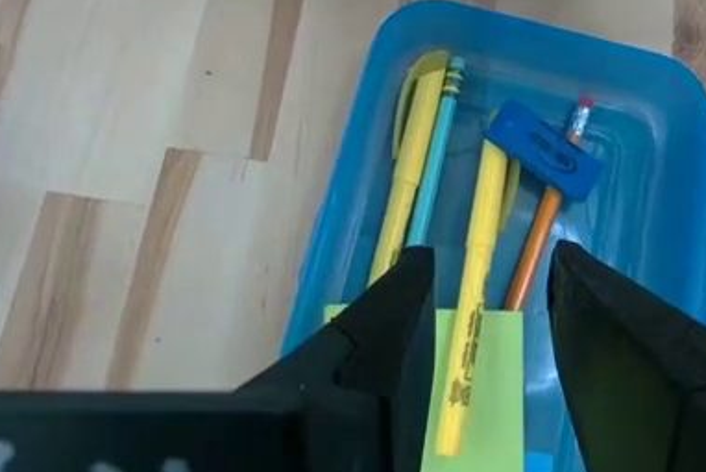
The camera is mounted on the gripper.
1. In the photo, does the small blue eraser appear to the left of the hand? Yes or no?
no
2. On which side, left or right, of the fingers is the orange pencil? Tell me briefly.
Looks like right.
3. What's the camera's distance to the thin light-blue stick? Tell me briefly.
About 25.6cm.
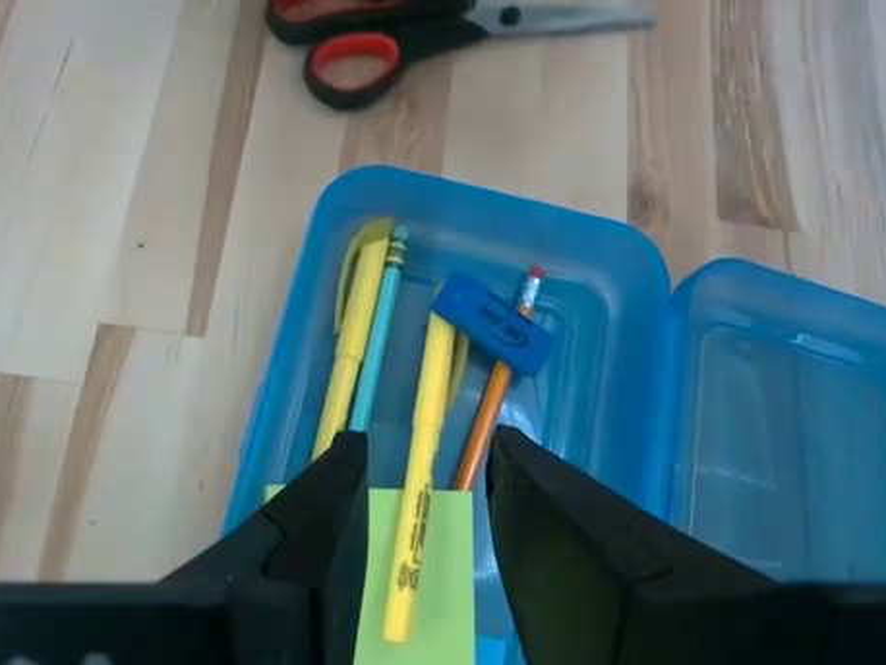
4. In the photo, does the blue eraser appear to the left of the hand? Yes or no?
no
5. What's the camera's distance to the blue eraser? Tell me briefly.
About 25.2cm.
